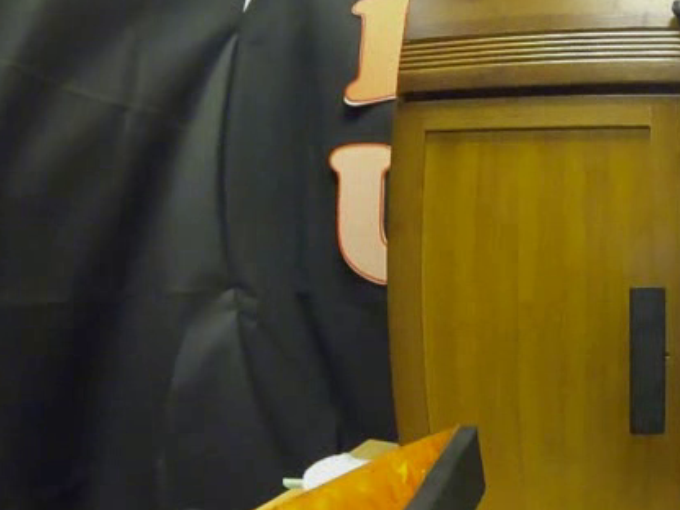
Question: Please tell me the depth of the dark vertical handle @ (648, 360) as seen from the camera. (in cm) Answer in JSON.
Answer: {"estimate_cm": 36.7}

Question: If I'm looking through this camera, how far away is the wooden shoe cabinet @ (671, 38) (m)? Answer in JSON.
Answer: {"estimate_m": 0.372}

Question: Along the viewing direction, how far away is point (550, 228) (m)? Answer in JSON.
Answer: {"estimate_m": 0.444}

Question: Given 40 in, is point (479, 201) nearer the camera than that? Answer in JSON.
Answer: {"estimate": true}

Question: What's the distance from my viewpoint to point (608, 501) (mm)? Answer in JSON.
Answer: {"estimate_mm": 427}

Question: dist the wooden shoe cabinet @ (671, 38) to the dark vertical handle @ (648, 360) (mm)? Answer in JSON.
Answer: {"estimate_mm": 343}

